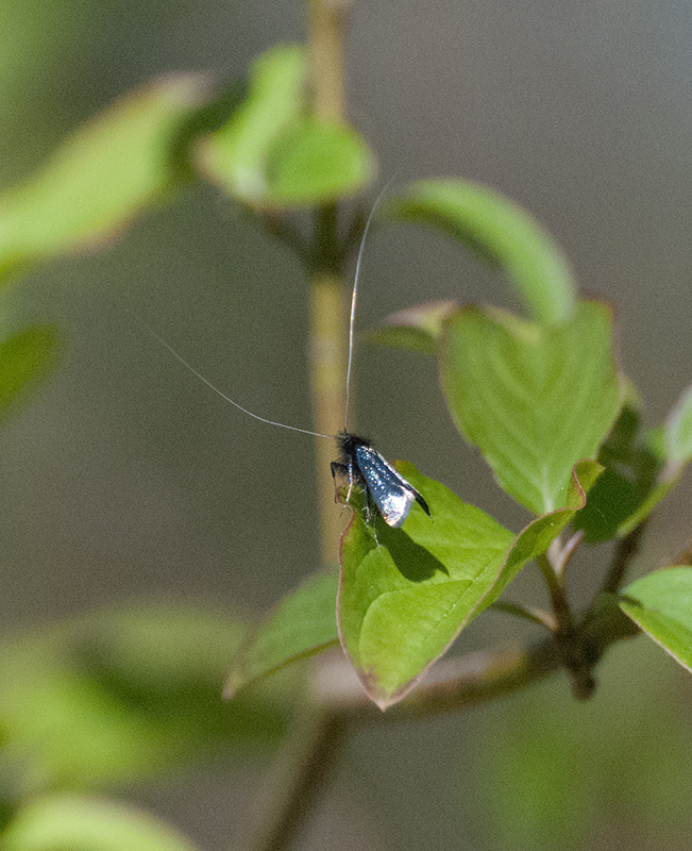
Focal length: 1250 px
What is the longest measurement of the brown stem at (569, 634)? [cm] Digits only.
1.2
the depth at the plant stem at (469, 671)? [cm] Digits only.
11.2
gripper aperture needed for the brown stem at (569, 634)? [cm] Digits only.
0.2
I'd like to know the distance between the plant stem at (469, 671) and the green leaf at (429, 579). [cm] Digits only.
2.5
